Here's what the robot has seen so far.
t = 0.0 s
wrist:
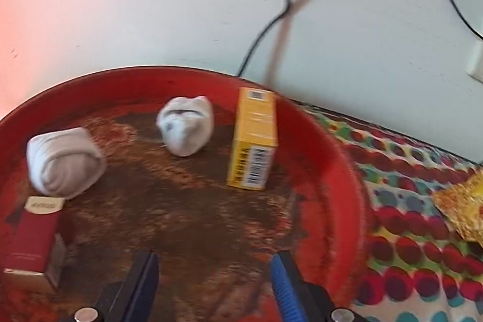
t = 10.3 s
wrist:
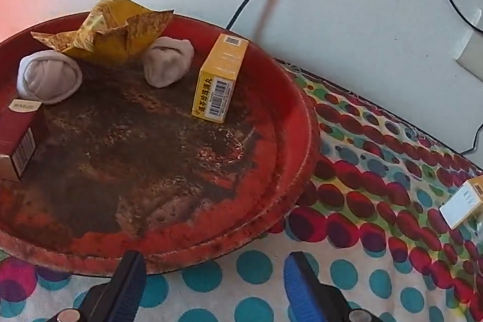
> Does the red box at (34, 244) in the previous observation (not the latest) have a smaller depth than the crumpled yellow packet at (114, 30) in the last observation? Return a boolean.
true
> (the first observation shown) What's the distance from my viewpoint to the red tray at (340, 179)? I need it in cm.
24.8
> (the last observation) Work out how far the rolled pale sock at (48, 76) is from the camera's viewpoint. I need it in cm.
22.4
